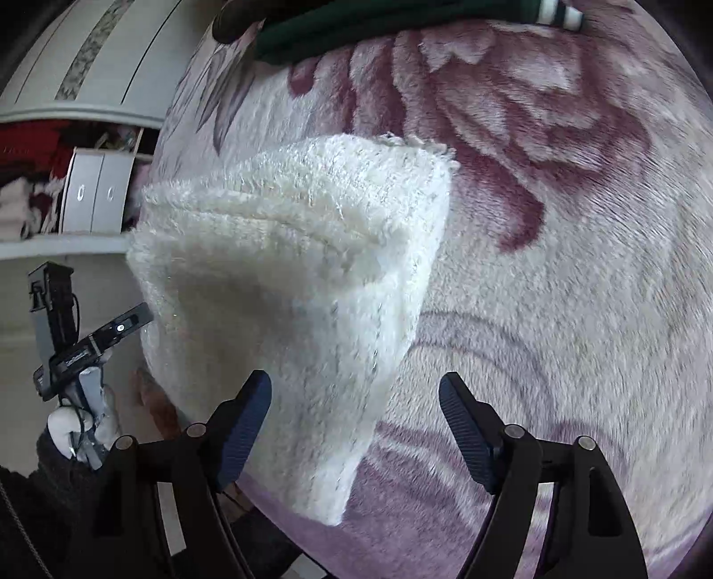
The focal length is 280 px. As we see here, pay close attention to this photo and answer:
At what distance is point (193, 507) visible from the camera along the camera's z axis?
0.141 ft

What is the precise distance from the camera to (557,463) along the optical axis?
0.056m

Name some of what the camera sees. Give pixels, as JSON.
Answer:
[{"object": "floral blanket", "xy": [556, 267]}]

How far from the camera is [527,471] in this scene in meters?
0.051

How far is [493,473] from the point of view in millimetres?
60
